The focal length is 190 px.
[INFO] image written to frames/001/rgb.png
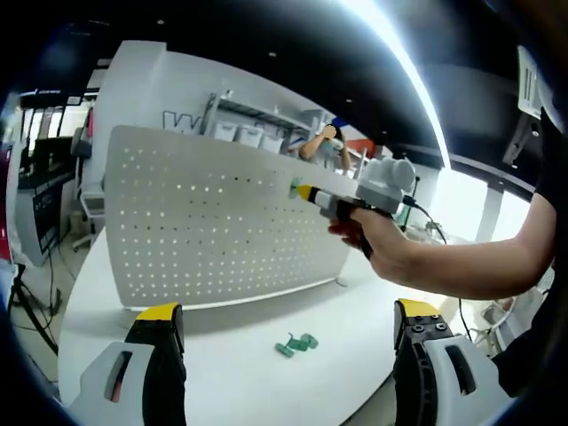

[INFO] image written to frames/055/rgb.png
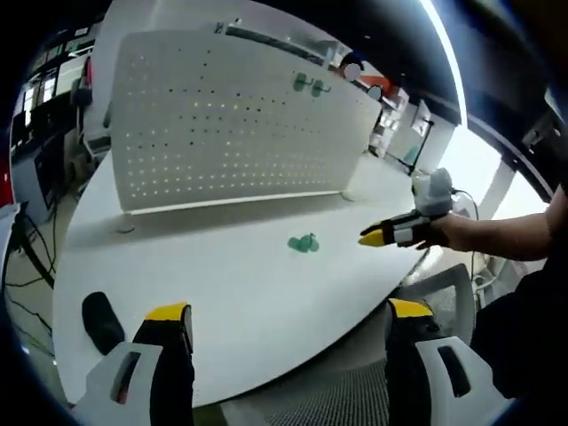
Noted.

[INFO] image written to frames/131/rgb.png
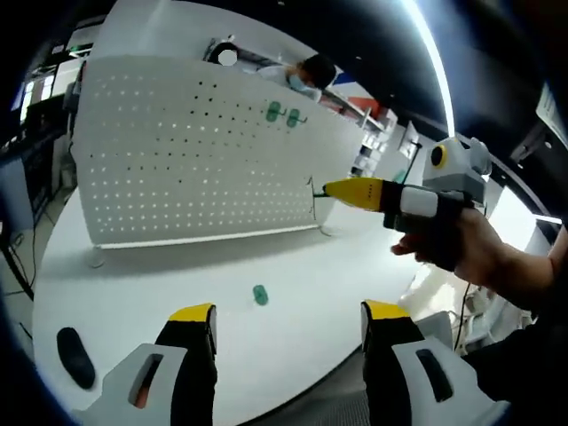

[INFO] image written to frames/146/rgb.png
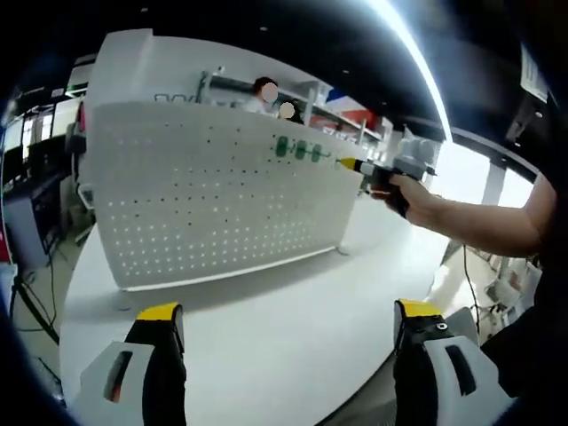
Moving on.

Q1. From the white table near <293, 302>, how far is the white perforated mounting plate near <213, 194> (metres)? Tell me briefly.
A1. Roughly 0.29 m.

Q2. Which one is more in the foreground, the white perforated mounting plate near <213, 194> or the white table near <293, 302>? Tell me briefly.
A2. It's the white perforated mounting plate.

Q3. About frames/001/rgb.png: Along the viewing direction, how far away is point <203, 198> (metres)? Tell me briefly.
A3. Looks like 0.31 m.

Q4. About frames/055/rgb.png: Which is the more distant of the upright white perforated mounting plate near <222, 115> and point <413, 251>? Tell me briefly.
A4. The farther one is point <413, 251>.

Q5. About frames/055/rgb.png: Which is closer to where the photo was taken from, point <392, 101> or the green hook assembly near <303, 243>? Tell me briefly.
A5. It's the green hook assembly near <303, 243>.

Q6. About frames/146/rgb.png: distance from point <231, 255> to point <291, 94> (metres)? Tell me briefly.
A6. 2.60 m

